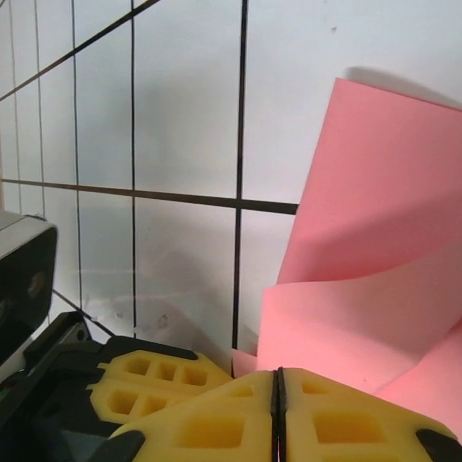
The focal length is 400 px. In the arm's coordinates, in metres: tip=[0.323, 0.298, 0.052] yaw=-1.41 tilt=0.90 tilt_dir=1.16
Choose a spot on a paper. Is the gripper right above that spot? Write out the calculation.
Paper: at (427, 197)
Going straight down, the gripper lands at: (367, 355)
Gap right in the image ~ 0.018 m
Gap up in the image ~ 0.046 m
Image right, in the arm's axes = (cos(yaw), sin(yaw)) = (cos(-1.41), sin(-1.41)) = (0.160, -0.987)
Image up, in the arm's axes = (-sin(yaw), cos(yaw)) = (0.987, 0.160)
Move = gap right * image right + gap up * image up = 0.018 * (0.160, -0.987) + 0.046 * (0.987, 0.160) = (0.048, -0.010) m
Target = tip + move = (0.323, 0.298) + (0.048, -0.010) = (0.371, 0.288) m
Length of the move = sqrt(0.048**2 + (-0.010)**2) = 0.049 m
Lined up (within 0.02 m)? 0.049 >= 0.02, so no
